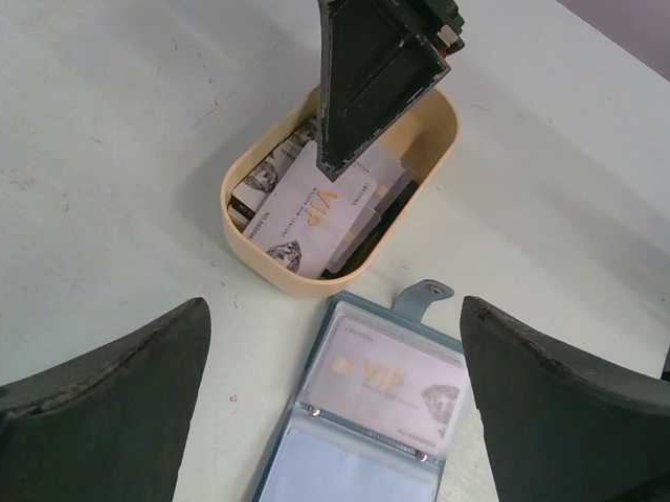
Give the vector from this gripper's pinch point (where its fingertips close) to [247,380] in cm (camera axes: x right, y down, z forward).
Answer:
(-5.2, 5.9, 12.0)

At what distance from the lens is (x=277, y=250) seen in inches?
11.00

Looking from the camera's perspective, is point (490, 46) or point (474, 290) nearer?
point (474, 290)

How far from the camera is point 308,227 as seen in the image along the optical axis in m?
0.288

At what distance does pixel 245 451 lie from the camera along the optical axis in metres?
0.256

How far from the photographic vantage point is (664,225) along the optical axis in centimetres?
39.6

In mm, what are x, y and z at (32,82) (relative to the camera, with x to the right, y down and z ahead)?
(-208, -117, 310)

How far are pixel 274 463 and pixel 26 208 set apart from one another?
21.5 centimetres

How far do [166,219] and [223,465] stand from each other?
0.511 ft

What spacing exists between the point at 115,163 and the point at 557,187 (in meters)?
0.347

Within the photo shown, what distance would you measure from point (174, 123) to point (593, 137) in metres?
0.369

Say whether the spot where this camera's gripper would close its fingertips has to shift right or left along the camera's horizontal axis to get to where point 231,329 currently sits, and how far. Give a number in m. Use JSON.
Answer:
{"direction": "left", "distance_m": 0.064}

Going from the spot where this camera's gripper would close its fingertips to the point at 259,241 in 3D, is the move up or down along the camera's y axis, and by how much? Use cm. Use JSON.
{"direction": "up", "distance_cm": 2.4}

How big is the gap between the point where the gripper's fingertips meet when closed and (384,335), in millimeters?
137

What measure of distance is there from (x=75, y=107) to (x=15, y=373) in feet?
0.587

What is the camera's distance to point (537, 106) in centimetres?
41.4

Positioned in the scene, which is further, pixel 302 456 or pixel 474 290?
pixel 474 290

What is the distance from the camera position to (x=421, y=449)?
0.869 feet

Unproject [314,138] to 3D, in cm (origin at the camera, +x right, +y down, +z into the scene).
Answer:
(-1.4, -7.9, 31.5)

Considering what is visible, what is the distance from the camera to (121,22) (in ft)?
1.131

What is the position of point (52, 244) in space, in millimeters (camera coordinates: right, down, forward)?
(-172, -4, 274)

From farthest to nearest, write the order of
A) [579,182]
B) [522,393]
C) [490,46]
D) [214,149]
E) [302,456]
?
[490,46]
[579,182]
[214,149]
[302,456]
[522,393]

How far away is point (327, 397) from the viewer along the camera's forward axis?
0.869 feet

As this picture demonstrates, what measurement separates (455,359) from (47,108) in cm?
31.9

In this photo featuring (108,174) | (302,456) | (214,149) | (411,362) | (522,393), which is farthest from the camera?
(214,149)

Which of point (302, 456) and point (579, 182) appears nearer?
point (302, 456)

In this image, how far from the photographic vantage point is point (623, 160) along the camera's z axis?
41.4 centimetres
